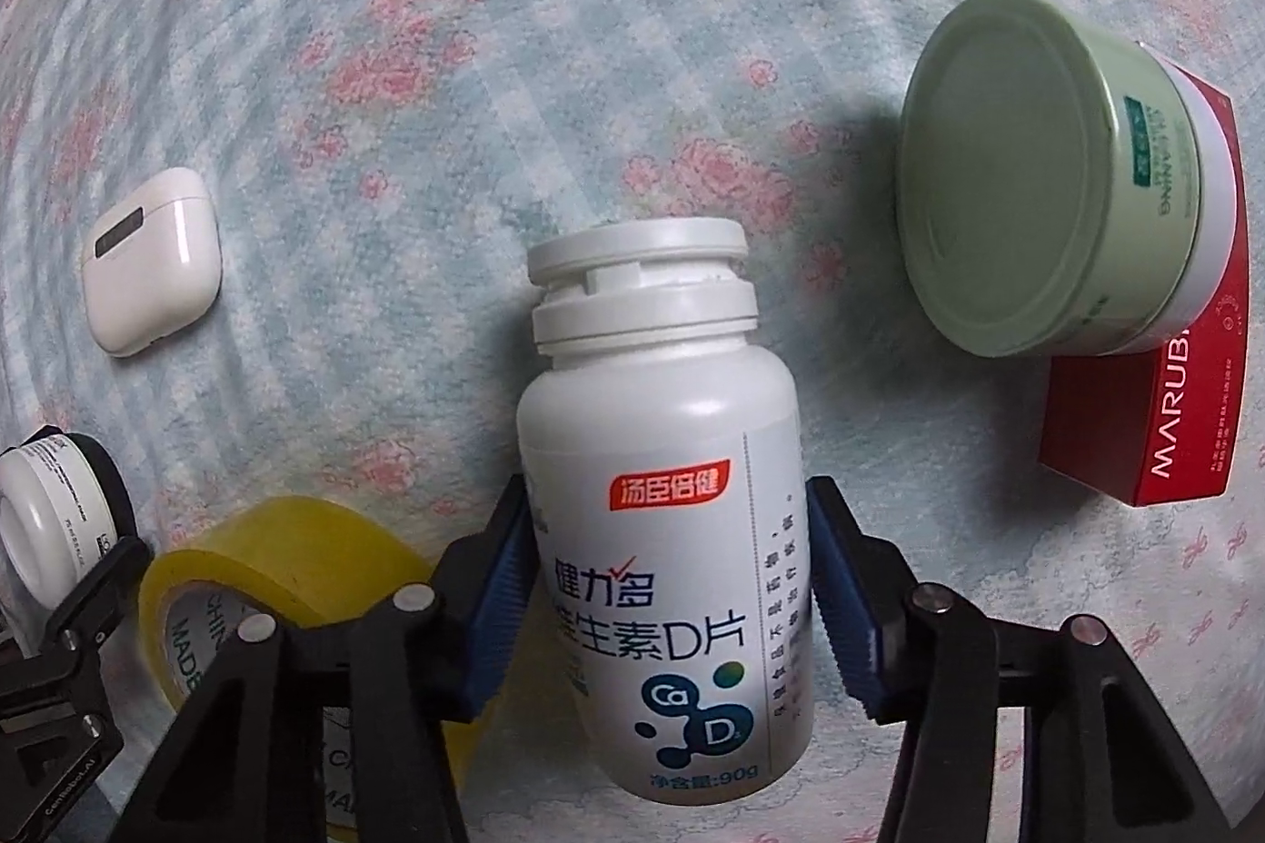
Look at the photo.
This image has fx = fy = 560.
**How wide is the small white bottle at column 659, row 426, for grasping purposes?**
Roughly 0.043 meters

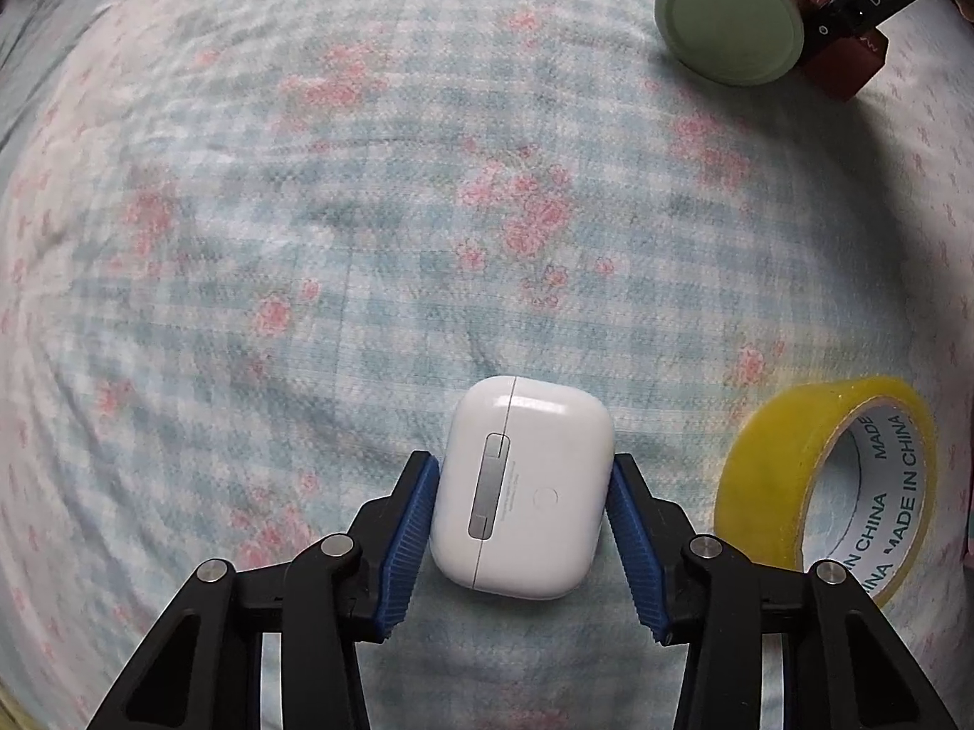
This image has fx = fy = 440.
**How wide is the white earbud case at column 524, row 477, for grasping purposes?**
Roughly 0.041 meters

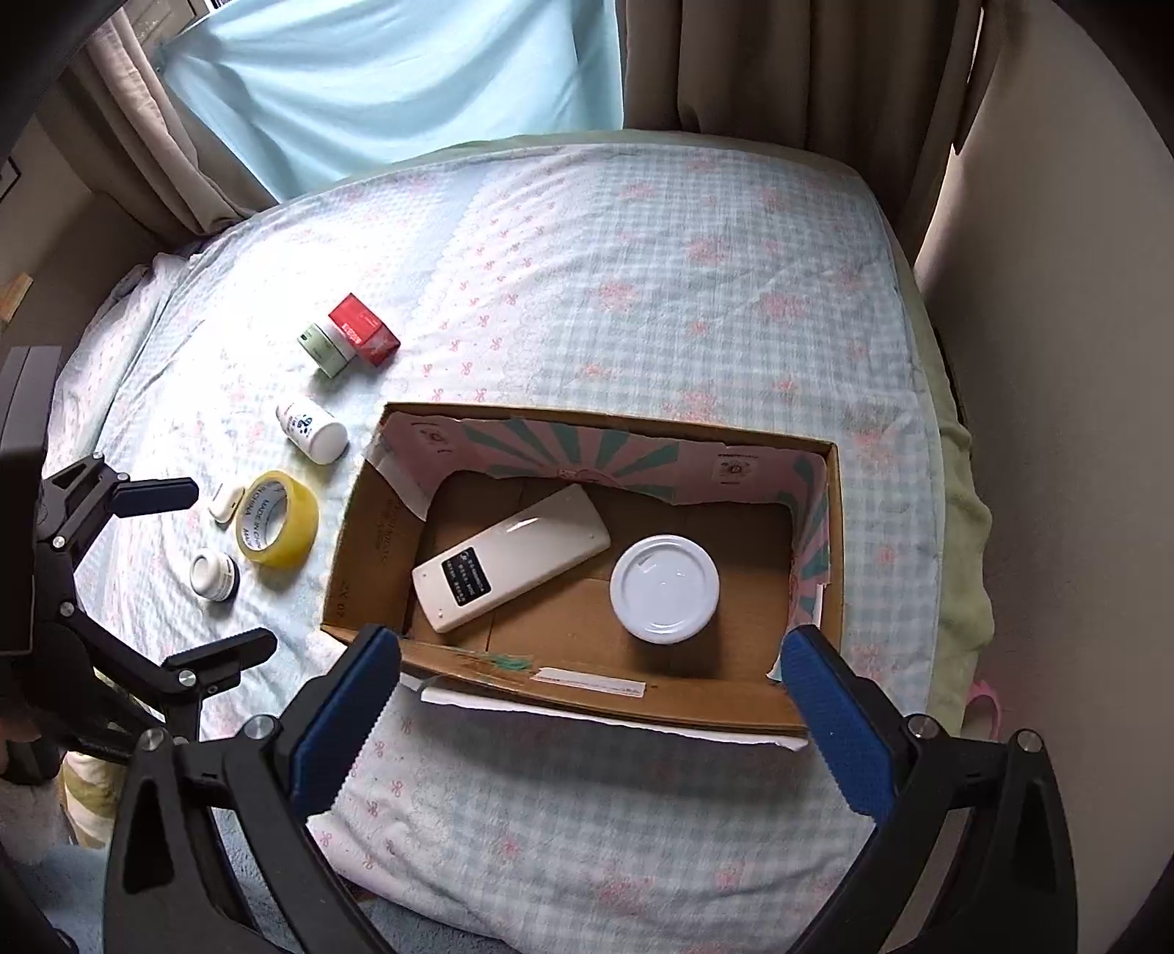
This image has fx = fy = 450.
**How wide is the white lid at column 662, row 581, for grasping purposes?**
Roughly 0.068 meters

